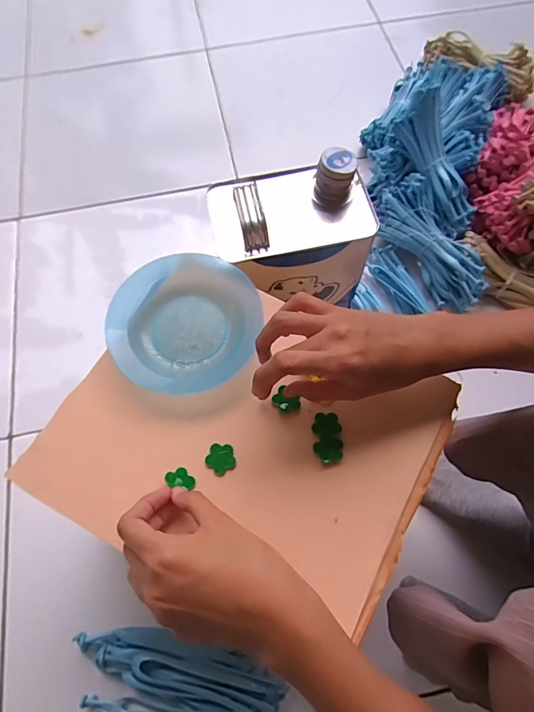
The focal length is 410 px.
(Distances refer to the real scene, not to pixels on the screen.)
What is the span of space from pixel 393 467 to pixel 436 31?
1019 mm

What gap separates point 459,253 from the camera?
1.961 ft

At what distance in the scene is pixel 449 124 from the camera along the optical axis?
0.653 metres

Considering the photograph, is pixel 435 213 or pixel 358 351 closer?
pixel 358 351

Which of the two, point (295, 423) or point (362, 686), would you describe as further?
point (295, 423)

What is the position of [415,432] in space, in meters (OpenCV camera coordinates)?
(0.118, 0.060, 0.323)

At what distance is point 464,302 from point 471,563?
35.1cm

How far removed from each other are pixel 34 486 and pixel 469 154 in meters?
0.714

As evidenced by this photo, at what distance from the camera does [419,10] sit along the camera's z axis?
114.7cm

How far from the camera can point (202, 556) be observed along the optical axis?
0.242 metres

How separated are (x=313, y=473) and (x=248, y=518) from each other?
6.0cm

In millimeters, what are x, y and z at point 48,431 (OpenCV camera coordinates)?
(-175, 61, 327)

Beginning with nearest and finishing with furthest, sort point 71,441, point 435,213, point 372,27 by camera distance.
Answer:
point 71,441 < point 435,213 < point 372,27

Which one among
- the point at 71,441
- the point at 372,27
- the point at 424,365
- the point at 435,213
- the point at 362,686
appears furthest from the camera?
the point at 372,27

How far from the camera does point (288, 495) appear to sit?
314 millimetres

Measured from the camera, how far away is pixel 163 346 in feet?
1.171

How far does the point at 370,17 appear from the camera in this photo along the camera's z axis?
35.00 inches

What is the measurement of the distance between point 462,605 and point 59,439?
478 mm

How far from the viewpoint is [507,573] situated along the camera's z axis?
18.89 inches

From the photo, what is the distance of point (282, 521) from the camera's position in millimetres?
307

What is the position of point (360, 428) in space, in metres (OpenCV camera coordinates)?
(0.075, 0.058, 0.328)

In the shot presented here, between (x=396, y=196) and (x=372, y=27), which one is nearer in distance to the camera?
(x=396, y=196)

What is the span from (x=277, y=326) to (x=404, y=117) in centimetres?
49.9
